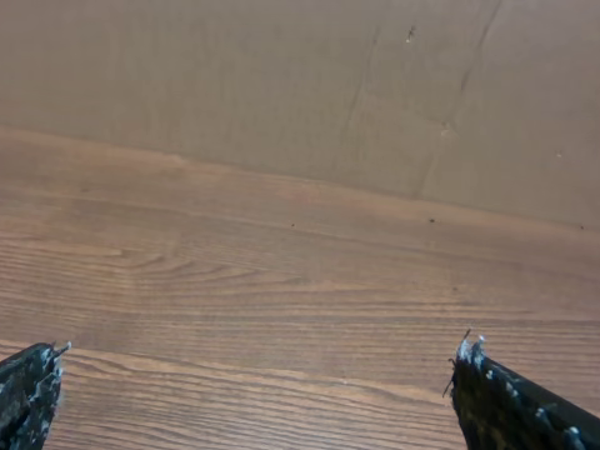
**Tell me the distance from the viewpoint to pixel (325,293). Use centimetres.**
40.0

**Tell me the distance from the viewpoint to the brown cardboard wall at (261,86). Use centimetres.**
56.4

**Tell me the distance from the viewpoint to pixel (76,43). Use centimetres.**
50.7

**Tell me the distance from the viewpoint to pixel (506,295). Use centimetres.**
48.1

**Tell me the distance from the viewpoint to pixel (595,176). Use centimetres.**
69.4

